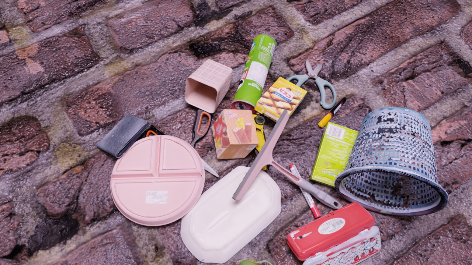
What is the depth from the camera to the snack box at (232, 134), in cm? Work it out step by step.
Opposite edges: (234, 109), (234, 158)
True size across the line of sight ≈ 12.3 cm
Apparent size = 158 - 109 = 49 px
Focal length ≈ 340 px
Depth = focal length × true size / apparent size = 340 × 12.3 / 49 = 85.3 cm
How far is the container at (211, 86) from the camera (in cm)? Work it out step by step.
Opposite edges: (217, 62), (197, 107)
True size across the line of sight ≈ 13.3 cm
Apparent size = √((217 - 197)² + (107 - 62)²) = 49 px
Depth = focal length × true size / apparent size = 340 × 13.3 / 49 = 92.3 cm
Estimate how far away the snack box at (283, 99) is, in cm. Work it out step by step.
Opposite edges: (292, 83), (267, 116)
True size across the line of sight ≈ 11.0 cm
Apparent size = √((292 - 267)² + (116 - 83)²) = 41 px
Depth = focal length × true size / apparent size = 340 × 11.0 / 41 = 91.2 cm
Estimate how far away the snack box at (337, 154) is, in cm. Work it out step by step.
Opposite edges: (343, 126), (323, 183)
True size across the line of sight ≈ 15.4 cm
Apparent size = √((343 - 323)² + (183 - 126)²) = 60 px
Depth = focal length × true size / apparent size = 340 × 15.4 / 60 = 87.3 cm
